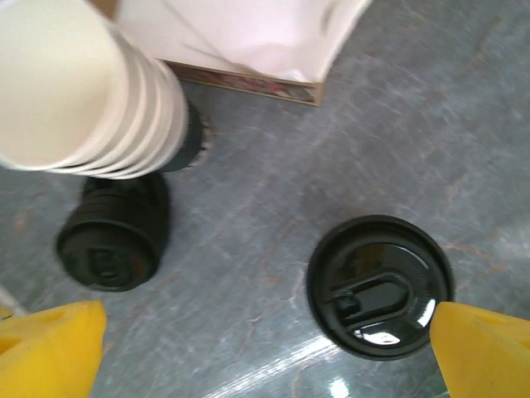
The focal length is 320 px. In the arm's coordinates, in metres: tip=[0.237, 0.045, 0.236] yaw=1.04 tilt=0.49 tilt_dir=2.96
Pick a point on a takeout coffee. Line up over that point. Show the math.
Takeout coffee: at (381, 286)
Going straight down, the gripper lands at: (310, 234)
Error right in the picture ≈ 0.047 m
Error up in the picture ≈ -0.015 m
Picture right, in the arm's axes = (cos(yaw), sin(yaw)) = (cos(1.04), sin(1.04)) = (0.506, 0.862)
Picture up, in the arm's axes = (-sin(yaw), cos(yaw)) = (-0.862, 0.506)
Move = error right * picture right + error up * picture up = 0.047 * (0.506, 0.862) + (-0.015) * (-0.862, 0.506) = (0.037, 0.033) m
New position = tip + move = (0.237, 0.045) + (0.037, 0.033) = (0.274, 0.078) m
Distance to move = sqrt(0.037^2 + 0.033^2) = 0.050 m
Lined up before the move (within 0.02 m)? 0.050 >= 0.02, so no
